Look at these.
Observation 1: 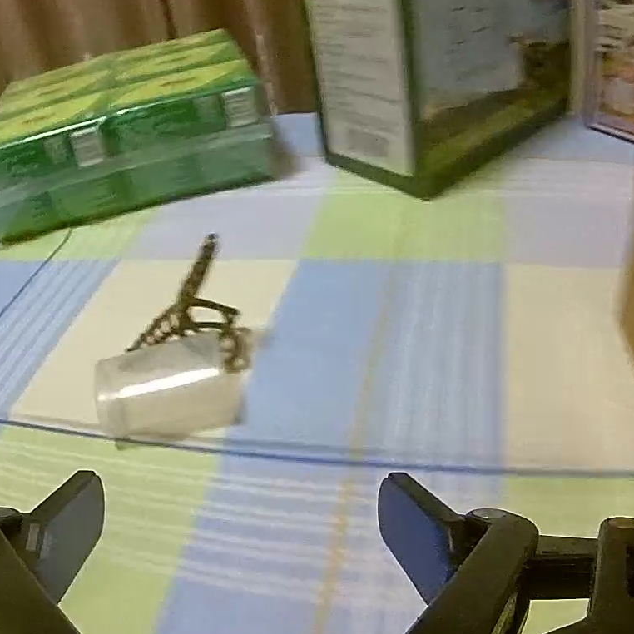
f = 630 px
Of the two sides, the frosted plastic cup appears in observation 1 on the left.
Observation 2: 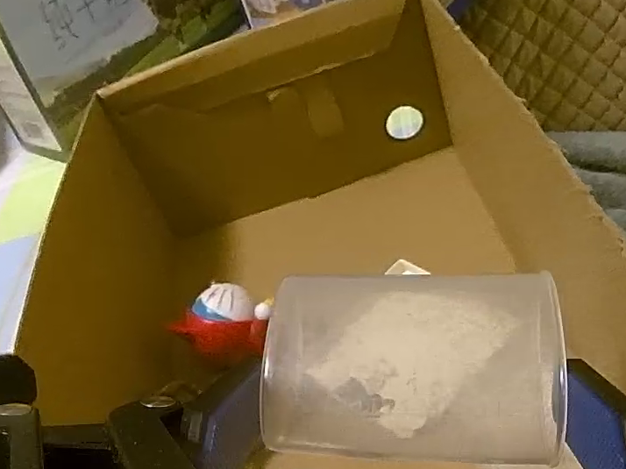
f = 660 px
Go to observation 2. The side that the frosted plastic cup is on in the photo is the right.
